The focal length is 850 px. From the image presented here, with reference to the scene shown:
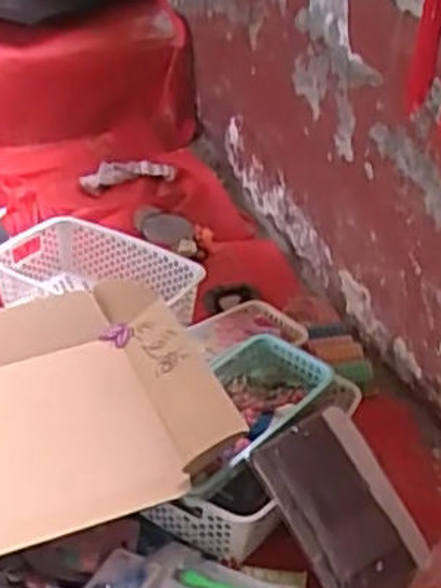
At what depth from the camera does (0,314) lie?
1170 millimetres

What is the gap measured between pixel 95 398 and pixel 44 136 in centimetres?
95.8

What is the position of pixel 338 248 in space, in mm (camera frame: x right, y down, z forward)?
(185, -69, 1343)

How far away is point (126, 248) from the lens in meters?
1.390

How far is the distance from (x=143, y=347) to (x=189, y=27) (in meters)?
0.931

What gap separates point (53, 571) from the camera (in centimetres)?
86.6

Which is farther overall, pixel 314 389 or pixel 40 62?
pixel 40 62

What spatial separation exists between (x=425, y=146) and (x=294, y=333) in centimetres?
34.7

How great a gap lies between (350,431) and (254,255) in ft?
1.833

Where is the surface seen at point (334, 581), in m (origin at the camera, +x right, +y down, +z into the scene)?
(0.122, 0.309, 0.880)

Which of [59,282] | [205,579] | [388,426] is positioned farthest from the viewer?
[59,282]

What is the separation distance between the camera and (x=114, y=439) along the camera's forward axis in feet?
3.398

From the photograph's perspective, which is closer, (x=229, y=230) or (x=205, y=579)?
(x=205, y=579)

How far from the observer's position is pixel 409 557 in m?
0.928

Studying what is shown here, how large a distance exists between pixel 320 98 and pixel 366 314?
32.1cm

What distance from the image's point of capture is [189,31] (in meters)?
1.797

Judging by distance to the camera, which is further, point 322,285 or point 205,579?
point 322,285

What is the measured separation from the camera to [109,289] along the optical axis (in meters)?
1.197

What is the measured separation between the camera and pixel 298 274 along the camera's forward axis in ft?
4.840

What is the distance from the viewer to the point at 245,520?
89.9 centimetres

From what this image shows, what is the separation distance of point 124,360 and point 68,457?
0.502 ft

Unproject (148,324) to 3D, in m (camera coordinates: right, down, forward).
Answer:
(-0.095, 0.042, 1.119)

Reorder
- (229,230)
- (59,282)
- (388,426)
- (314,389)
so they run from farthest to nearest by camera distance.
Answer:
(229,230)
(59,282)
(388,426)
(314,389)
